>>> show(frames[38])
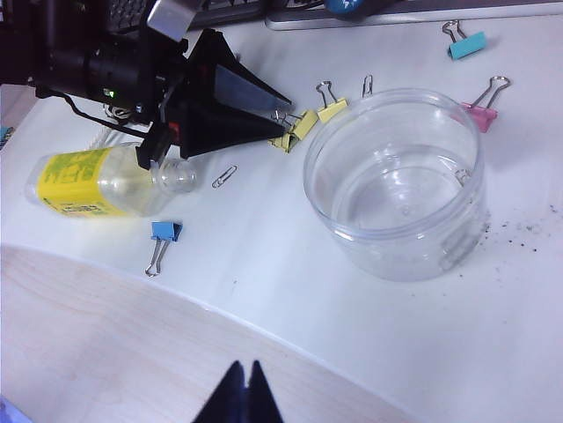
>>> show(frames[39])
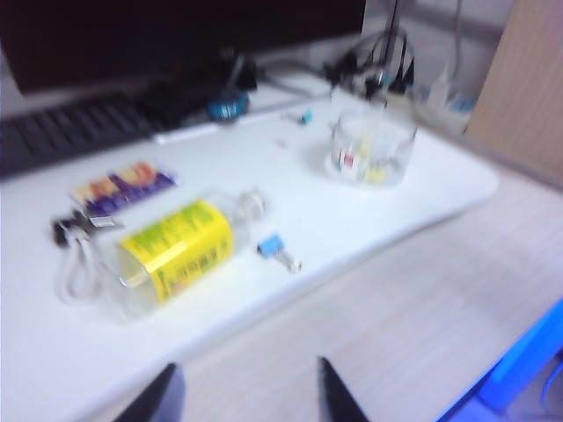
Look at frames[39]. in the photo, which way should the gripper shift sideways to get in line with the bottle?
Left
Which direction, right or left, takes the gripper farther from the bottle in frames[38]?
Right
